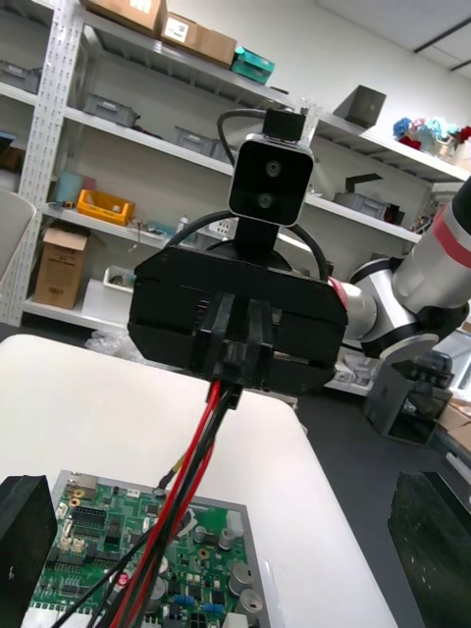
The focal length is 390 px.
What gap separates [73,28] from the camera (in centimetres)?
222.9

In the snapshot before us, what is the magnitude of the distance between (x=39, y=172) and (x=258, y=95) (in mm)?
1487

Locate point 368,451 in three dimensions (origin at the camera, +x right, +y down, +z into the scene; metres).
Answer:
(0.840, 0.861, 2.364)

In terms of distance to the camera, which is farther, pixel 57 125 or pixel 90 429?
pixel 57 125

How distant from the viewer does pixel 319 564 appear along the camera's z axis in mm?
557

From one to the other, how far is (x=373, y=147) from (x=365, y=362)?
165.5 cm

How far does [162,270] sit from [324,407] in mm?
2789

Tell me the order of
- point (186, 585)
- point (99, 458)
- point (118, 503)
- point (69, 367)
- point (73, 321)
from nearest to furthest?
point (186, 585)
point (118, 503)
point (99, 458)
point (69, 367)
point (73, 321)

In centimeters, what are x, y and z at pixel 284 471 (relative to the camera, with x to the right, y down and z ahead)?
(10.1, 31.0, 74.6)

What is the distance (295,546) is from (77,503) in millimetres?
381

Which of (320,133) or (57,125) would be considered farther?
(320,133)

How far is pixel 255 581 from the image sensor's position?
328 millimetres

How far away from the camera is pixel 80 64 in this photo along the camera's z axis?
242.0 cm

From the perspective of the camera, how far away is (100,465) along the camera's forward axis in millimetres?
602

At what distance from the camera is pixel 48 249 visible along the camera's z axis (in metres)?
2.51

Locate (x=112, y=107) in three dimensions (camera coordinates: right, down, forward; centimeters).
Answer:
(-73.6, -126.3, 234.6)

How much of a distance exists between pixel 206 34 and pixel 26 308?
2090 millimetres

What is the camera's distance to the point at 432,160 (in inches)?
105.18

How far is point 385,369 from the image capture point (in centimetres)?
287.1

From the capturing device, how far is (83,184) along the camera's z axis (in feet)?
8.72

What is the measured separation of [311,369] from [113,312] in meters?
2.67

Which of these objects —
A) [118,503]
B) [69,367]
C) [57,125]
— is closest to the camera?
[118,503]

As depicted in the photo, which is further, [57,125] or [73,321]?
[73,321]
